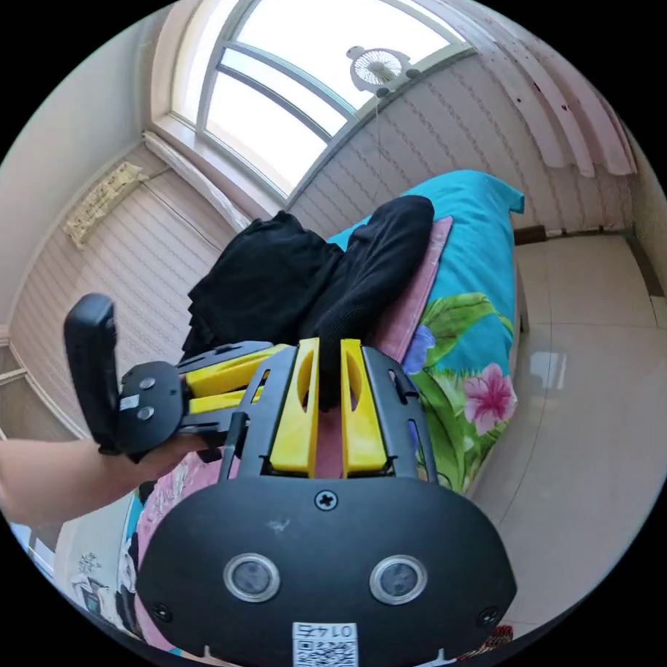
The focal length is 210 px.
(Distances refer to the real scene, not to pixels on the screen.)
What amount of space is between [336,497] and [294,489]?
0.037ft

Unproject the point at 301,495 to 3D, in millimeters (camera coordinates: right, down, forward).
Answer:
(-8, 42, 43)

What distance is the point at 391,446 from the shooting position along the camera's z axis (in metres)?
0.061

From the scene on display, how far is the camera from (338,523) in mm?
37

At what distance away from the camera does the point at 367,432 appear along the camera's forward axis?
6.7 centimetres

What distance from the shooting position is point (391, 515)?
1.50 inches

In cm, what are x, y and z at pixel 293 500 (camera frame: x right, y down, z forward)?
(-1.0, 4.3, 4.2)

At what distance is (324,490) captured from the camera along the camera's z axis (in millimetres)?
45

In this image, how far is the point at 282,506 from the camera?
0.040m

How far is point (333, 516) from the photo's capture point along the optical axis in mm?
39

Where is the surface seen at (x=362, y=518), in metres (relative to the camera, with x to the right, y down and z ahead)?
(0.007, 0.045, 0.038)

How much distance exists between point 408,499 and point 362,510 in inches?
0.50

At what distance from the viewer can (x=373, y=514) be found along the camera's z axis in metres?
0.039

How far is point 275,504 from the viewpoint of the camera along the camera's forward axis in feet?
0.133
